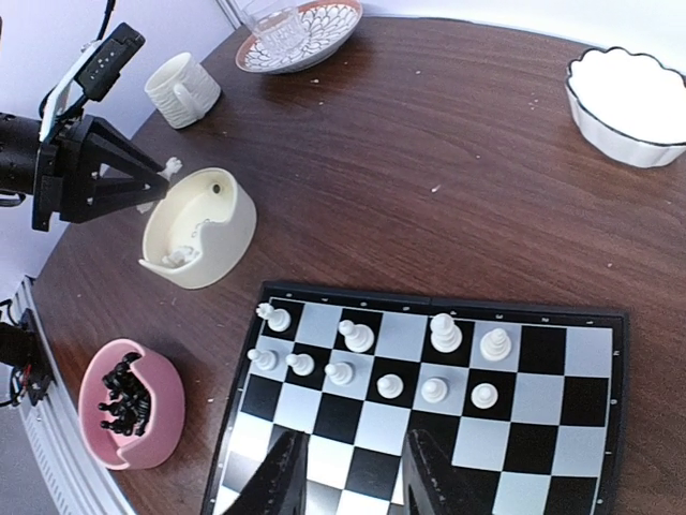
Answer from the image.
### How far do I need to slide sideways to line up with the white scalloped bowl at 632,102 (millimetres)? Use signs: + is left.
-281

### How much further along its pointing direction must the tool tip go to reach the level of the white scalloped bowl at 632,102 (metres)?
0.240

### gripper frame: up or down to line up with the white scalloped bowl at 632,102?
up

